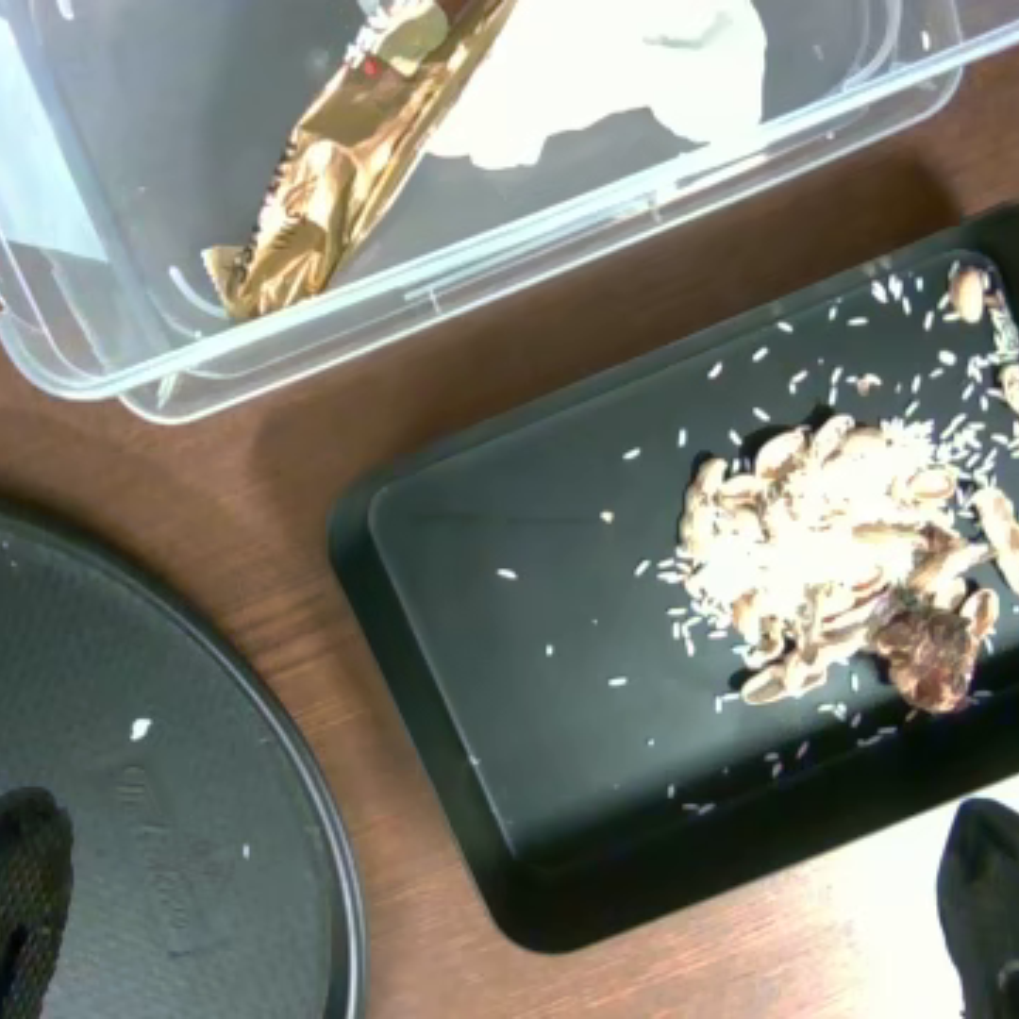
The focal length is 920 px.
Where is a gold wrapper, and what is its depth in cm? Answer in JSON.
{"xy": [366, 128], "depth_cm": 28.3}
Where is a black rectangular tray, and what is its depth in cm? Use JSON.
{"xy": [635, 793], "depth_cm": 35.7}
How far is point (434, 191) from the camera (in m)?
0.322
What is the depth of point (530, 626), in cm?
34.8
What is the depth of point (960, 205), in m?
0.331
